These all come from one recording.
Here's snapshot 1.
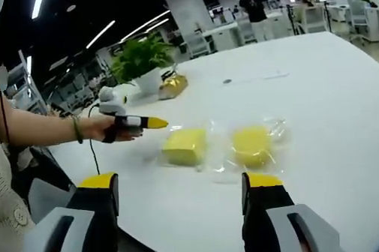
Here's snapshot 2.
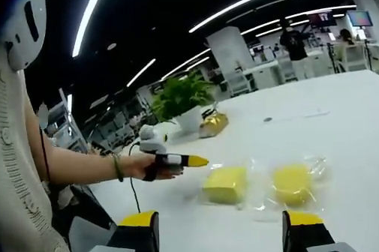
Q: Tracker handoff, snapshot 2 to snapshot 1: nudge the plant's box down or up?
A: up
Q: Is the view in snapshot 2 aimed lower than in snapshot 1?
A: no
